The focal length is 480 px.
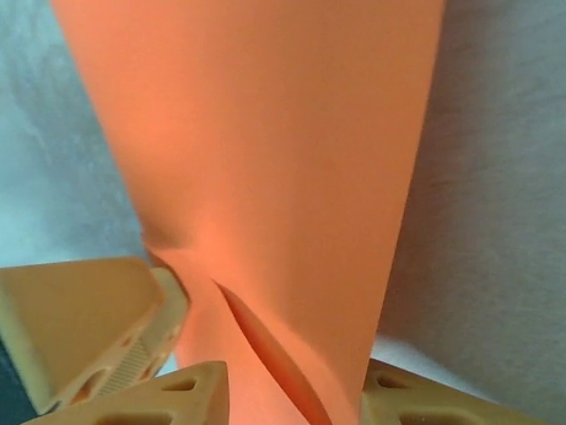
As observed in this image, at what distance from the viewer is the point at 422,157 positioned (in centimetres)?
7.5

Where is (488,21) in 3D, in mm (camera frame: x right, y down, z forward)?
(26, -24, 60)

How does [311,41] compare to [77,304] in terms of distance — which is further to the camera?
[77,304]

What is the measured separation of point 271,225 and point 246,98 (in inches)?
1.05

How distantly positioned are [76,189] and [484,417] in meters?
0.156

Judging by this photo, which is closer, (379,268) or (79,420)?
(79,420)

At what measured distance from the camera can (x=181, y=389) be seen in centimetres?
8.1

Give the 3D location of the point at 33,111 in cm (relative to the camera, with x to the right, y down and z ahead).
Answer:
(-9.0, -3.7, 17.3)

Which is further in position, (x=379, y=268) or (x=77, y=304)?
(x=77, y=304)

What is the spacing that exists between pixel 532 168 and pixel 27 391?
0.103 meters

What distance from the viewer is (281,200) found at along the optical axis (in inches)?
3.84

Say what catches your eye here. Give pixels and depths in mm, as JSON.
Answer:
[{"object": "paper", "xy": [263, 98], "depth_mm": 89}]

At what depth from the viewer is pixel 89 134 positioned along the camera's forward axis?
15.0cm

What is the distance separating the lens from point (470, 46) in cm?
6.3

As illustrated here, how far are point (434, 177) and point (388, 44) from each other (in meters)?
0.021

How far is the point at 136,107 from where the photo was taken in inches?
4.71

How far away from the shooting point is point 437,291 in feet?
0.279

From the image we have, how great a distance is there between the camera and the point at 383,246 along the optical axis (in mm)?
87
